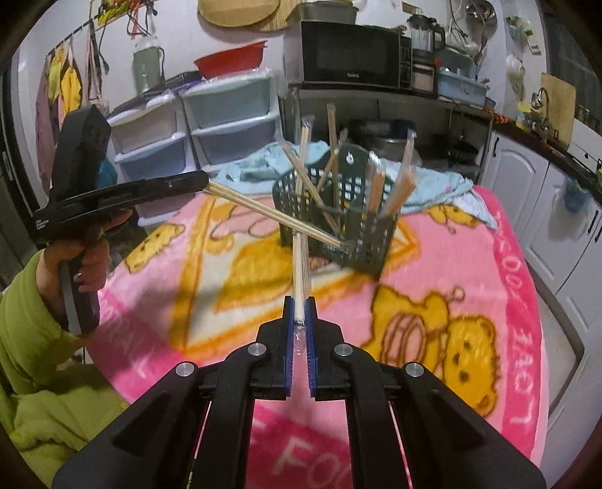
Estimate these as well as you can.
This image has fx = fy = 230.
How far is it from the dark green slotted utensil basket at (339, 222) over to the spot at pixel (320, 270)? 83 millimetres
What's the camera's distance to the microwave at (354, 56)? 605 millimetres
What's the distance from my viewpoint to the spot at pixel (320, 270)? 344 millimetres
